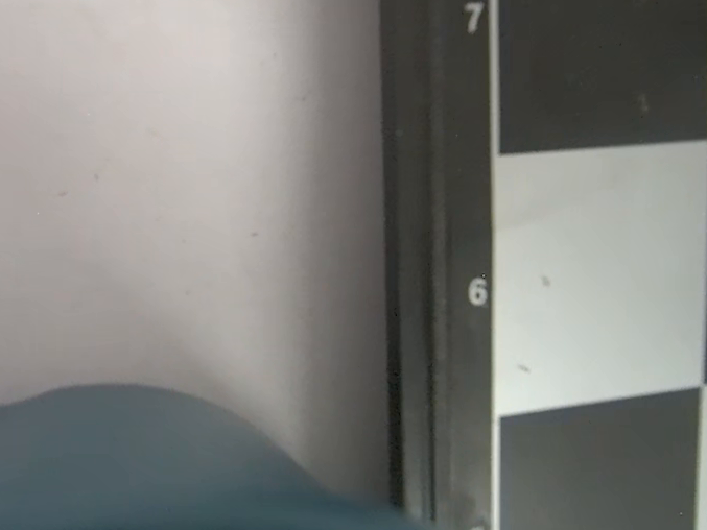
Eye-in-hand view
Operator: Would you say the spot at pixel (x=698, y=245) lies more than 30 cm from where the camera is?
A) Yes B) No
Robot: B
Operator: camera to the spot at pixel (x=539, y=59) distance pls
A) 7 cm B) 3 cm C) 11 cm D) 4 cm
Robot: C
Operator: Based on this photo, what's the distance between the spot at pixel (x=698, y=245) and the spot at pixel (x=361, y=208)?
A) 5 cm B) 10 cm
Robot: A
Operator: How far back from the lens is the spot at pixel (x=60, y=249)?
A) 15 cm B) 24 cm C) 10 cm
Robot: C
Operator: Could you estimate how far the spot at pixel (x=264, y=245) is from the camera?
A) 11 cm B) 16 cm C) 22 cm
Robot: A
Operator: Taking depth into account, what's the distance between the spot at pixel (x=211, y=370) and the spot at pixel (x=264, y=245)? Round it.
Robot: 2 cm
